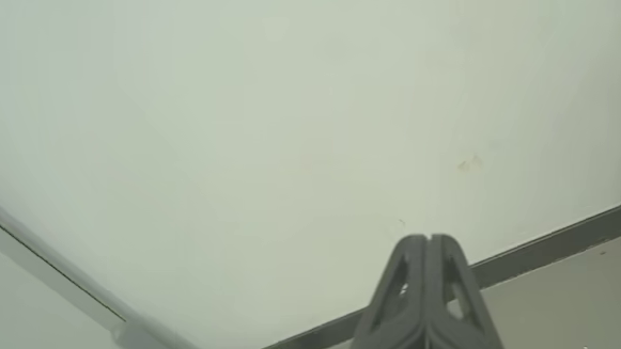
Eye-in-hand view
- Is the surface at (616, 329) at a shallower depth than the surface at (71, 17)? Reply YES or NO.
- YES
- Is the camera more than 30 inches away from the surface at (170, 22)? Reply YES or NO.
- NO
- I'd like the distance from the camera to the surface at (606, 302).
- 23.3 inches
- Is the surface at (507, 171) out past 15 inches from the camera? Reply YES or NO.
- YES
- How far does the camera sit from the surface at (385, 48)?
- 23.7 inches
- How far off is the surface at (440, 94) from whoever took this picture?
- 24.2 inches
